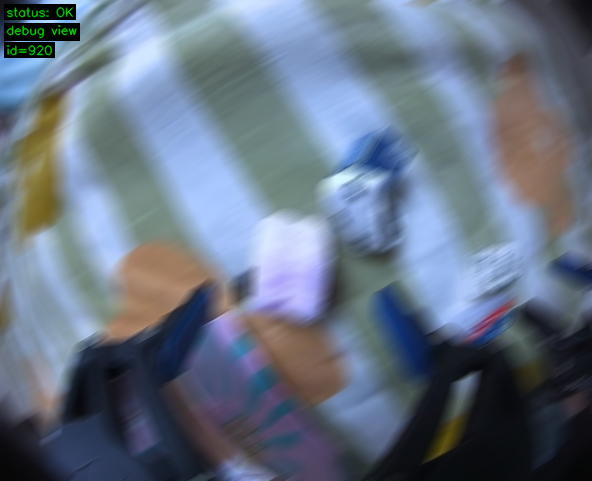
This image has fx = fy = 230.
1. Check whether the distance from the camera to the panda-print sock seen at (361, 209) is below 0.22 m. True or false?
True.
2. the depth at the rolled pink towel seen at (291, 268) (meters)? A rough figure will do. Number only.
0.14
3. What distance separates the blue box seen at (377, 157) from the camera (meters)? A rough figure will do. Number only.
0.15
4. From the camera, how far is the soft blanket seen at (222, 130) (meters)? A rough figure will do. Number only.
0.17
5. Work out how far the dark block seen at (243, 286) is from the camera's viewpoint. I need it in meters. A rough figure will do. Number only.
0.17
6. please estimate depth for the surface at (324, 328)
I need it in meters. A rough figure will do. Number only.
0.19
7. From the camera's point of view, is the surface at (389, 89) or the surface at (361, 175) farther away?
surface at (389, 89)
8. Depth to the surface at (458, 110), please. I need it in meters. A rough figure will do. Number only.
0.17
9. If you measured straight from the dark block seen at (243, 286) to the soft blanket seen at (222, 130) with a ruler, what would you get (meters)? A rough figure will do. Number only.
0.13
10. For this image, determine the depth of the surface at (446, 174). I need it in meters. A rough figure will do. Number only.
0.18
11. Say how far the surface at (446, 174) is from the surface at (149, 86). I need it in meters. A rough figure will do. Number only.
0.31
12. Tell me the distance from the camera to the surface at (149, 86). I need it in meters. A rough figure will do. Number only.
0.15
